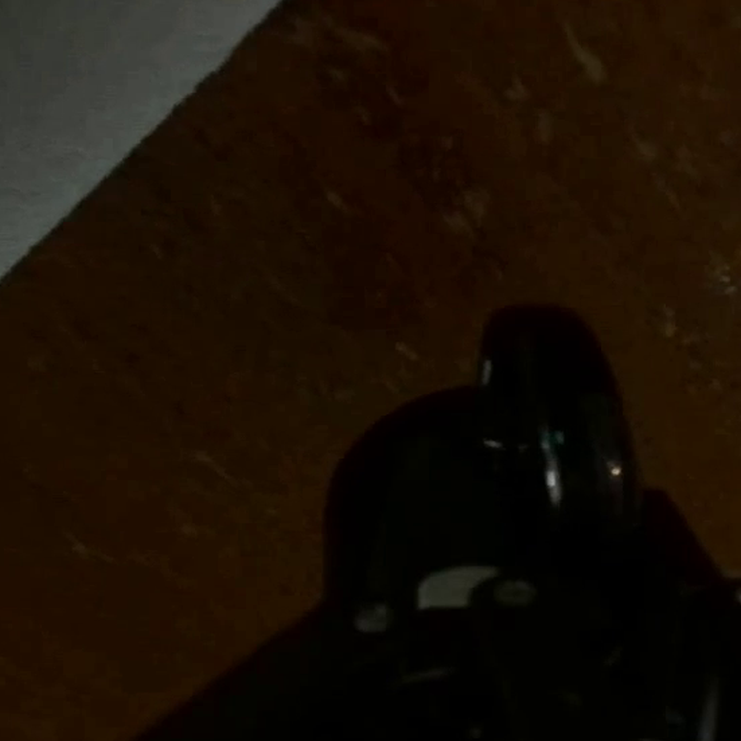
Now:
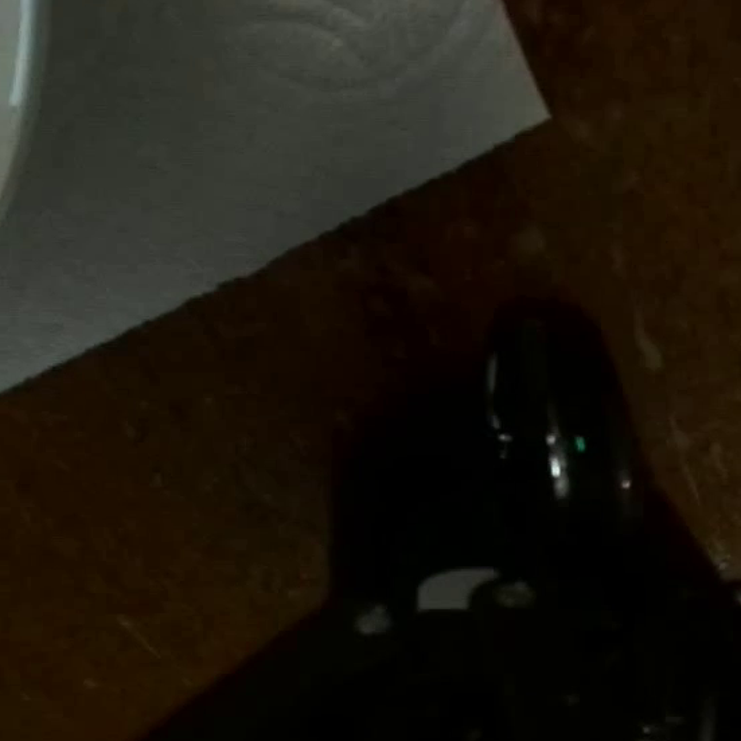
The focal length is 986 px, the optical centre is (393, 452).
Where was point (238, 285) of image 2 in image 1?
[215, 81]
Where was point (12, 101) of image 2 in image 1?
out of view
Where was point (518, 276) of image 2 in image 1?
[453, 11]
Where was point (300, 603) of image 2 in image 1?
[351, 404]
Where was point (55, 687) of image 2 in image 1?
[159, 540]
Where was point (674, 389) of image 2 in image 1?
[627, 96]
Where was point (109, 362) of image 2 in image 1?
[126, 185]
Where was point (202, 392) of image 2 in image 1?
[211, 198]
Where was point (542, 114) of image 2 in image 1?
out of view
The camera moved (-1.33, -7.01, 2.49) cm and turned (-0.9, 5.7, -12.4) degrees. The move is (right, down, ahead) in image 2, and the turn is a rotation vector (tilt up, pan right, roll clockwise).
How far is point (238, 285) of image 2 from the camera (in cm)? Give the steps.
Same point in image 1: (215, 81)
Lens distortion: small
With the camera's turn undone = (215, 81) rotated by (0.9, -5.7, 12.4) degrees = (200, 15)
Shift in y = 15 - 285 = -270 px
Pixels from centre = 15 - 452 = -437 px
Depth = (focal length * move down - pixels from centre * move ahead) / shift = (986 * (-7.01) - (-437) * 2.49) / (-270) = (-6911.86 - (-1088.13)) / (-270) = -5823.73 / (-270) = 21.6 cm
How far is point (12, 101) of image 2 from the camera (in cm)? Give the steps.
Same point in image 1: out of view, so can't triangulate
Estimated depth ~ 17.0 cm
